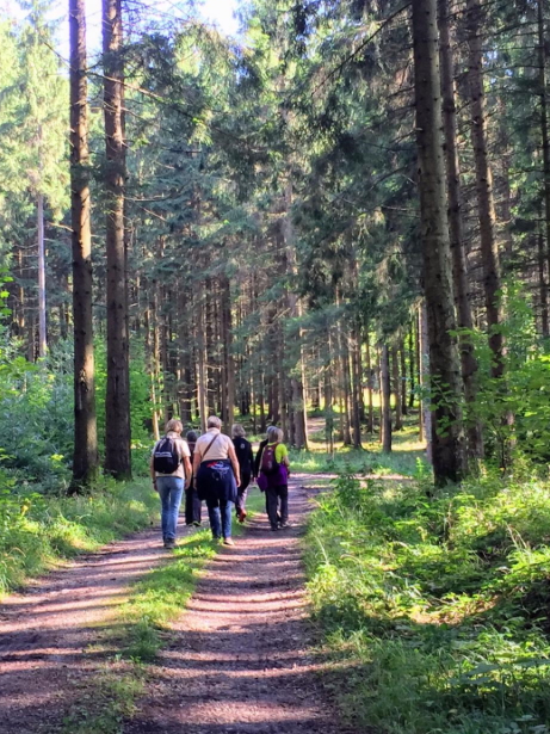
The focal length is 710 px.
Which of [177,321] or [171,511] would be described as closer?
[171,511]

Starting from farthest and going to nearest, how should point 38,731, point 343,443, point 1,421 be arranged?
point 343,443 > point 1,421 > point 38,731

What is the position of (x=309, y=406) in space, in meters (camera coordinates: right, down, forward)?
(3.13, 3.62, 65.03)

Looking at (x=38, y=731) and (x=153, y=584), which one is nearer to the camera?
(x=38, y=731)

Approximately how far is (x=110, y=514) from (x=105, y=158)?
286 inches

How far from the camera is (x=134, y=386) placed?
2031 cm

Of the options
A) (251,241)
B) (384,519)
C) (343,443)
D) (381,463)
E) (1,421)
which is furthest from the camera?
(343,443)

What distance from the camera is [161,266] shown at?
1322 inches

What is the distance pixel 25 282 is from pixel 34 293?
3.77 m

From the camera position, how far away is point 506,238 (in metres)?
26.9

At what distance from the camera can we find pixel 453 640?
16.8 ft

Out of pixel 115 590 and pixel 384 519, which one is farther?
pixel 384 519

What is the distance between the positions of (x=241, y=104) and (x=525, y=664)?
13.9 meters

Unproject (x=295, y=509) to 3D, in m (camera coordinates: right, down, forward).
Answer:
(0.45, 3.14, 15.60)

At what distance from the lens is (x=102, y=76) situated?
1302 cm

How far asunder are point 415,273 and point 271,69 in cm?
577

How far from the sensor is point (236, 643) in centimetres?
611

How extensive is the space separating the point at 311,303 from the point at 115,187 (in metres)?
4.94

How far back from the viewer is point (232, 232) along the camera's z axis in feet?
103

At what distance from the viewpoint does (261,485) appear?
12465 millimetres

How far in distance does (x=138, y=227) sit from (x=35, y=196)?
8563 millimetres

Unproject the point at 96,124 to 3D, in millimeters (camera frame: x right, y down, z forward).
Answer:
(-8032, -10816, 32460)

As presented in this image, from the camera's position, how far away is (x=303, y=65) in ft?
48.7
